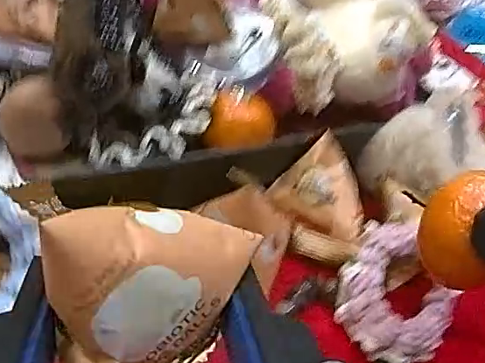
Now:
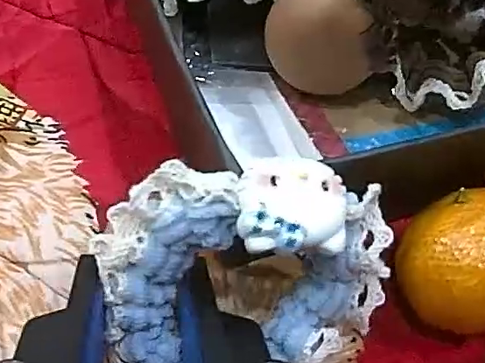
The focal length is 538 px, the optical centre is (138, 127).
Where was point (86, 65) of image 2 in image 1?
out of view
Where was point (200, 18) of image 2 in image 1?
out of view
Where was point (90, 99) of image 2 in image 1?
out of view
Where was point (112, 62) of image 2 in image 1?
out of view
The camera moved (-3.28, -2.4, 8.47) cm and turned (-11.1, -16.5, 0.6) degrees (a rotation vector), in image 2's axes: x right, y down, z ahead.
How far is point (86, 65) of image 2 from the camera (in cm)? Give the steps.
Same point in image 1: out of view, so can't triangulate
Estimated depth: about 18.0 cm
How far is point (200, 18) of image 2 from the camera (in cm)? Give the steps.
Same point in image 1: out of view, so can't triangulate
Estimated depth: about 17.4 cm
